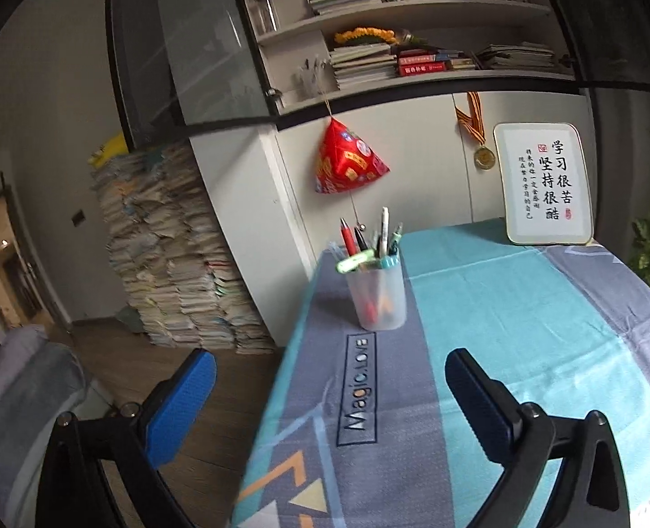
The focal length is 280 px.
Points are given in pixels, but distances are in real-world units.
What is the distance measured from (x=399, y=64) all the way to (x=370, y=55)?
100mm

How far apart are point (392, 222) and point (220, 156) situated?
21.66 inches

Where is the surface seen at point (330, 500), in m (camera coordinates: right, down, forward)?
(0.003, 0.197, 0.168)

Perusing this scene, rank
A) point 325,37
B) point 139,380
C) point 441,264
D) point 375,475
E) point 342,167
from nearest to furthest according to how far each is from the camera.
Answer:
point 375,475 → point 441,264 → point 342,167 → point 325,37 → point 139,380

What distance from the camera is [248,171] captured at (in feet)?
2.42

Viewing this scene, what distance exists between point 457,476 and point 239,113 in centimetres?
73.9

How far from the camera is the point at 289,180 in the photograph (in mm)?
797

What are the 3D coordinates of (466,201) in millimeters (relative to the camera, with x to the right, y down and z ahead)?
(417, -187, 726)

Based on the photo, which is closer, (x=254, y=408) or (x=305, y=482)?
(x=305, y=482)

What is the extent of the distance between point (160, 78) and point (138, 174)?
94.1 cm

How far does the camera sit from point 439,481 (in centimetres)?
15.6

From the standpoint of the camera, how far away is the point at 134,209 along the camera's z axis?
1009 mm

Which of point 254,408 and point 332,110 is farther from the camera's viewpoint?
point 254,408

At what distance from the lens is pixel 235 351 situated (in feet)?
4.01

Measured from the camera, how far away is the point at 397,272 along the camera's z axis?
0.32 m

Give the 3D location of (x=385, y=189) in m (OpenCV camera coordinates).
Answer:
(0.173, -0.214, 0.759)

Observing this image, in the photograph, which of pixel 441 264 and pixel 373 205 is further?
pixel 373 205

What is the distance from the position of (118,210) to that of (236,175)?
76.6 cm

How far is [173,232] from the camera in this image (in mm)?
1012

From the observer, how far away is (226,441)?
76.9cm

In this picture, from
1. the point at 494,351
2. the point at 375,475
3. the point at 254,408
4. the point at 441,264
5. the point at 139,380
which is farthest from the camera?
the point at 139,380

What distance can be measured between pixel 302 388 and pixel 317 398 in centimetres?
2.7

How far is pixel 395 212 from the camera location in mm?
785
